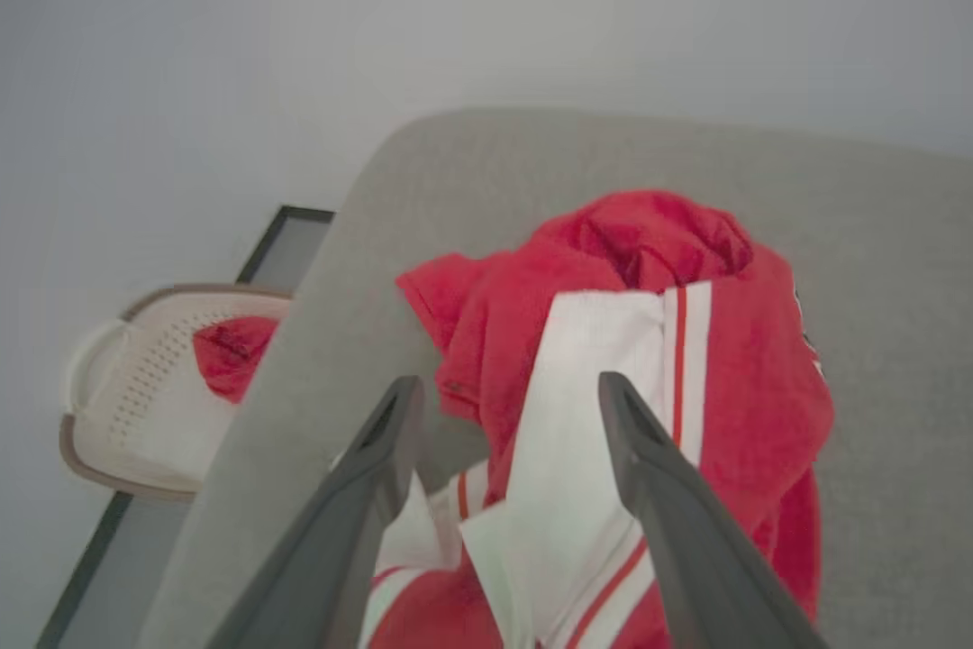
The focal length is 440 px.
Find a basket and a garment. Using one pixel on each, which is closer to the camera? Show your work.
Basket: pixel (145, 422), depth ≈ 53.2 cm
Garment: pixel (646, 267), depth ≈ 20.1 cm
Depths: 20.1 < 53.2
Closer: garment
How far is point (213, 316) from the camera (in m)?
0.582
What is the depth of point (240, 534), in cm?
22.7
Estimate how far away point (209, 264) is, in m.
0.631
